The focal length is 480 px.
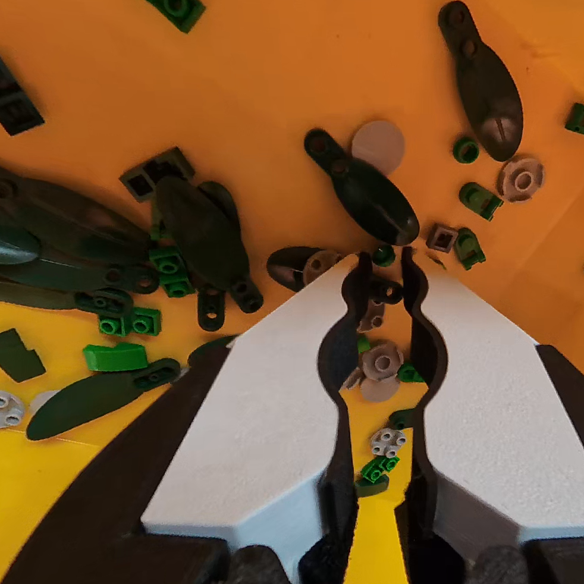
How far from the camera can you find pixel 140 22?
120 mm

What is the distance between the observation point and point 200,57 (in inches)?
4.87

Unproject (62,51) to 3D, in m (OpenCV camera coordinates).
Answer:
(-0.049, -0.054, 0.123)

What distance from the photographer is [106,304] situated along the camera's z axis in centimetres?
15.3

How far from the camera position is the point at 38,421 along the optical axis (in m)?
0.167

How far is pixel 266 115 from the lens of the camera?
0.131 meters

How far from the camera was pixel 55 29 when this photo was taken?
4.73 inches

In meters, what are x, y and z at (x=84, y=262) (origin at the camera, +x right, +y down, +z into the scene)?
(-0.053, -0.008, 0.145)

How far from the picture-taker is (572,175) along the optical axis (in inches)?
5.70

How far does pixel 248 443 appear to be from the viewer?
0.078 m

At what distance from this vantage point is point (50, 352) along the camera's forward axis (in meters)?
0.164

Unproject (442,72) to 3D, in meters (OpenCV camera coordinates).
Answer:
(0.043, -0.061, 0.128)
